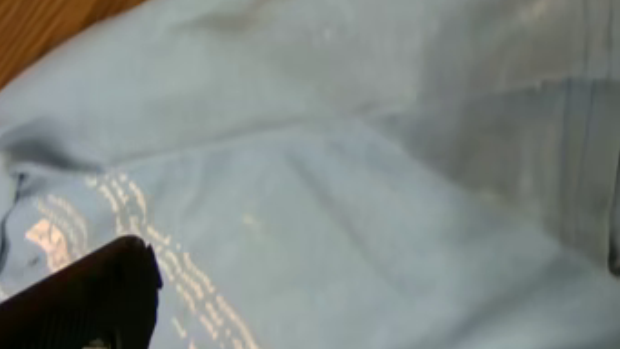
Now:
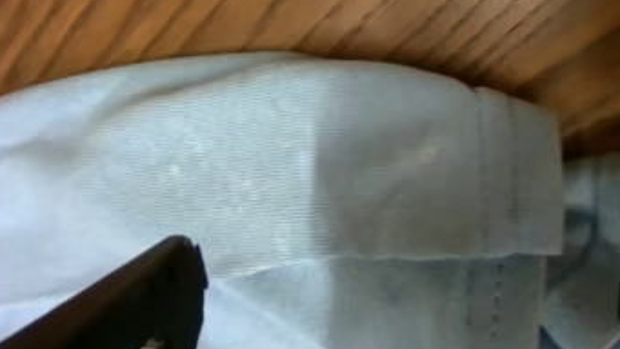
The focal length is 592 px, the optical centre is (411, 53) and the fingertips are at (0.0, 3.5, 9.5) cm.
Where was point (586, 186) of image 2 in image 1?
out of view
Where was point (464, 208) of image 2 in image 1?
[567, 44]
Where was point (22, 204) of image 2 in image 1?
[197, 67]
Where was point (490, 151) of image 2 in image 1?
[591, 3]
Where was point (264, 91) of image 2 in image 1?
out of view
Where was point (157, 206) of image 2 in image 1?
[312, 62]
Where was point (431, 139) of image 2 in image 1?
out of view
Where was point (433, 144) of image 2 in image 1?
[545, 2]
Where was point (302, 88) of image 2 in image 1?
out of view
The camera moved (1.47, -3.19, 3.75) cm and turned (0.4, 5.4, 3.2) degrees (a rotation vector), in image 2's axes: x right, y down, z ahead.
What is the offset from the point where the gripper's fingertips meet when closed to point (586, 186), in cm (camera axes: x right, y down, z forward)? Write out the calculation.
Same point in image 1: out of view, so can't triangulate
Depth by eye ≈ 12.7 cm
Right of the camera = (x − centre x) × depth / focal length = (586 − 411) × 12.7 / 592 = 3.8 cm
Down from the camera = (y − centre y) × depth / focal length = (186 − 53) × 12.7 / 592 = 2.9 cm
From the fingertips = (right, down, depth) − fingertips = (3.8, 2.9, 12.7) − (0.0, 3.5, 9.5) = (3.8, -0.6, 3.2) cm
Is that point where the fingertips would close? no
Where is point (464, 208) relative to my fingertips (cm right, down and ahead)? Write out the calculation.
Same point in image 1: (567, 44)
Lens distortion: small
Without the rotation = (567, 44) rotated by (-0.4, -5.4, -3.2) degrees = (508, 41)
Parallax in y = 41 − 208 = -167 px
Pixels from centre = 41 − 53 = -12 px
Depth = (focal length × move down − pixels from centre × move ahead) / parallax = (592 × (-3.19) − (-12) × 3.75) / (-167) = (-1888.48 − (-45)) / (-167) = -1843.48 / (-167) = 11.0 cm
Right of the camera = (x − centre x) × depth / focal length = (464 − 411) × 11.0 / 592 = 1.0 cm
Down from the camera = (y − centre y) × depth / focal length = (208 − 53) × 11.0 / 592 = 2.9 cm
From the fingertips = (right, down, depth) − fingertips = (1.0, 2.9, 11.0) − (0.0, 3.5, 9.5) = (1.0, -0.6, 1.5) cm
Is that point where the fingertips would close? no
